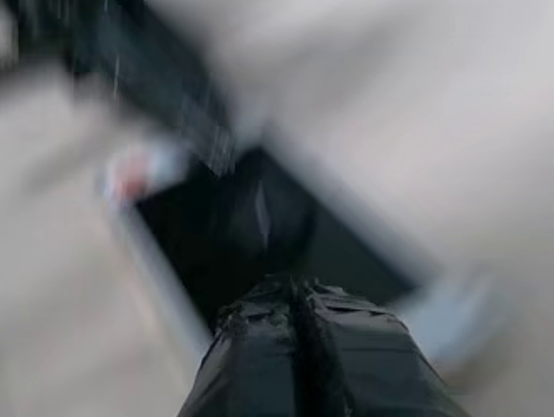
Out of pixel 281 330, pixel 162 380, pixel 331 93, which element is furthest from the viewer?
pixel 331 93

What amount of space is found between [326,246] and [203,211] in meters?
0.041

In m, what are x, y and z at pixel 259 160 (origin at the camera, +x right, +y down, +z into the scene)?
(-0.006, -0.015, 0.209)

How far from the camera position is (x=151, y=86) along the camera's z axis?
0.200 meters

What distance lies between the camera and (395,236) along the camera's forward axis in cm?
17.4

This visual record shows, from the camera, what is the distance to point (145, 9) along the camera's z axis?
8.27 inches

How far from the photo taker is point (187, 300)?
170 millimetres

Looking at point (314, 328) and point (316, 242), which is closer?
point (314, 328)

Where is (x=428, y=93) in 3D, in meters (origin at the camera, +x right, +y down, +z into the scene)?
(0.049, -0.037, 0.222)

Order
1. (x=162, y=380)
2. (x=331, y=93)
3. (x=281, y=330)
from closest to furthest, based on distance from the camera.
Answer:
1. (x=281, y=330)
2. (x=162, y=380)
3. (x=331, y=93)

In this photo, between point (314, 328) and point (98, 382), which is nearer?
point (314, 328)

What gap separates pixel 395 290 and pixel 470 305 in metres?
0.017

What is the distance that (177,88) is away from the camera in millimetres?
200

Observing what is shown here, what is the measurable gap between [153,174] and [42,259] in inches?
1.76

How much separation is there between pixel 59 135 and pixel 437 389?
0.708 feet

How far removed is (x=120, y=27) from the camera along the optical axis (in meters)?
0.203

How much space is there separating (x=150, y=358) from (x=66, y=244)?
59 millimetres

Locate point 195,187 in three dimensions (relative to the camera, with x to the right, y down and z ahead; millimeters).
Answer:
(-25, -6, 204)

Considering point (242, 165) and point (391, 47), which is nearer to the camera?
point (242, 165)

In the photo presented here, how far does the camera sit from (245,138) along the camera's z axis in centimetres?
22.1

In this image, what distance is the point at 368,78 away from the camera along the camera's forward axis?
238 mm

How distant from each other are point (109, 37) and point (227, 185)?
0.058m

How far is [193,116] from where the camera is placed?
0.198 metres
